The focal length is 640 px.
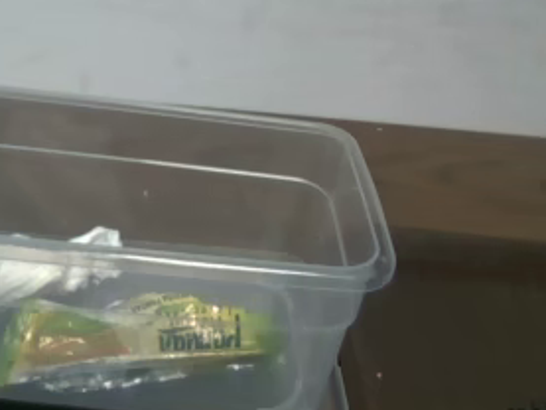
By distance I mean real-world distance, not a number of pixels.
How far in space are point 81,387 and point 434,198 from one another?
0.34 metres

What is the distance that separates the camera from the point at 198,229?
37.8 cm

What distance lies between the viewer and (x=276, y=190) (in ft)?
1.18

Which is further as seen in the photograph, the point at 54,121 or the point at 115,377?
the point at 54,121

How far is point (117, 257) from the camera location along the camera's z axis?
0.23m

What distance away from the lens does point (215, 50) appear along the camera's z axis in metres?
0.58

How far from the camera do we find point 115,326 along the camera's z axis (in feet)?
0.86

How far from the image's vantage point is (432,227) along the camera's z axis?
478mm

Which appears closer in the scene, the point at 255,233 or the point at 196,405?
the point at 196,405

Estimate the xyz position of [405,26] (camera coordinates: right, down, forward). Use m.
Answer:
(0.118, -0.161, 0.591)

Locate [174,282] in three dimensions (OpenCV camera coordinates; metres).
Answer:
(-0.038, 0.029, 0.240)

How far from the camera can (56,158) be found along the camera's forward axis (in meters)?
0.35

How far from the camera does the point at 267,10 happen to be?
568mm

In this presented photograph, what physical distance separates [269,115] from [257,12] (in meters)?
0.10

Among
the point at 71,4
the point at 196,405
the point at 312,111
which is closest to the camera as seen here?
the point at 196,405

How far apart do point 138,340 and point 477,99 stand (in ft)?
1.56

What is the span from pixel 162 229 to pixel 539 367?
22.7cm

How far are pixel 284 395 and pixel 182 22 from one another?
376 mm

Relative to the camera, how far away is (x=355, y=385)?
12.79 inches

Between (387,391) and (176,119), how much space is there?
0.581 ft

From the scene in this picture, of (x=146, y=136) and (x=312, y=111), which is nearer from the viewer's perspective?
(x=146, y=136)

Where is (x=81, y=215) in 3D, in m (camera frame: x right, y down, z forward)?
(-0.112, 0.006, 0.369)

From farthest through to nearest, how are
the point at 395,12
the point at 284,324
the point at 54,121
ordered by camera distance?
the point at 395,12 > the point at 54,121 > the point at 284,324
